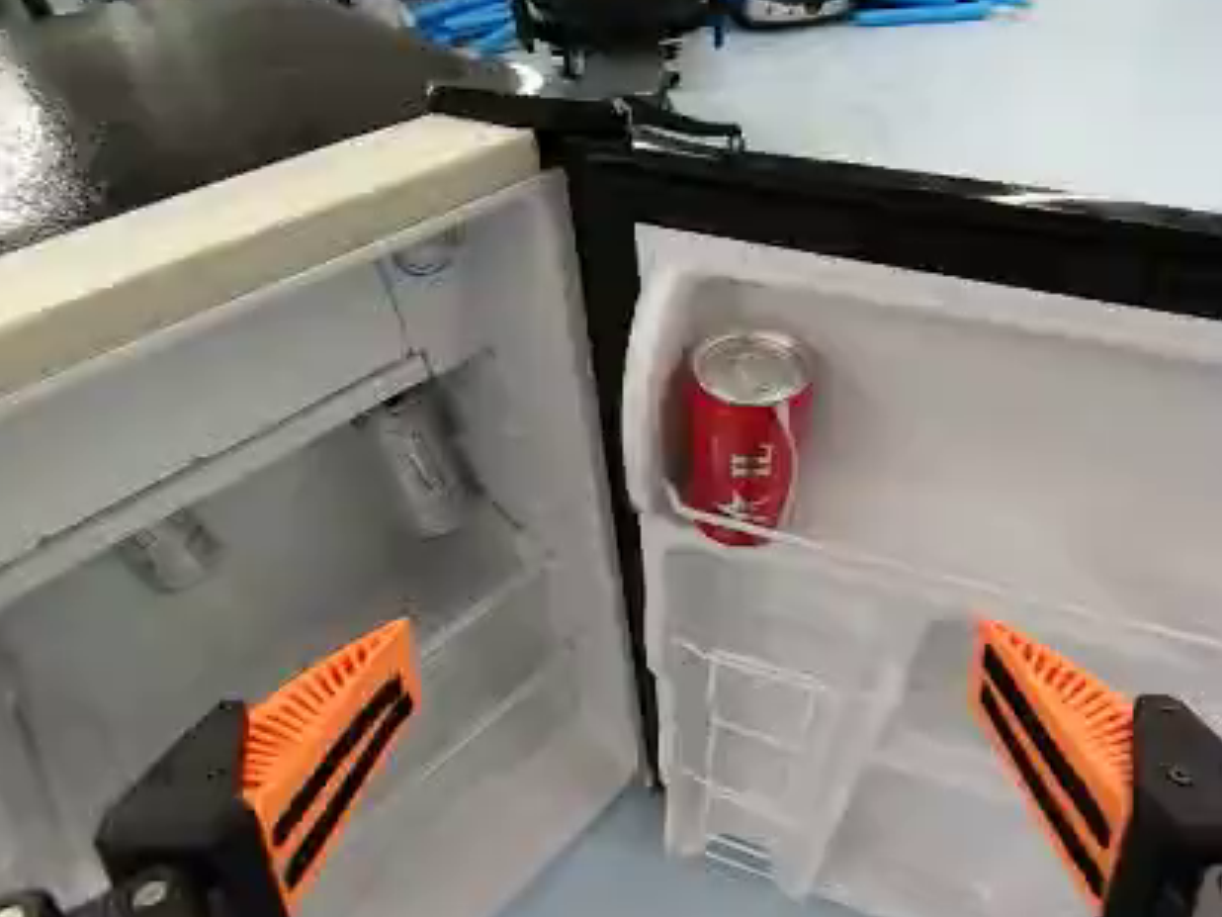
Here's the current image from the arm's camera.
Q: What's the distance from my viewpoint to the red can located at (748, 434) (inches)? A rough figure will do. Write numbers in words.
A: twelve inches
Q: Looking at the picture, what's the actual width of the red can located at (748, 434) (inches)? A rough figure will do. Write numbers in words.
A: two inches
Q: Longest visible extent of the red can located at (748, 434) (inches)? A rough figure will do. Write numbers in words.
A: four inches
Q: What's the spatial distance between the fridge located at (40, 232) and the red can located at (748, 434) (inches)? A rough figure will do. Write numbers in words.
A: eleven inches
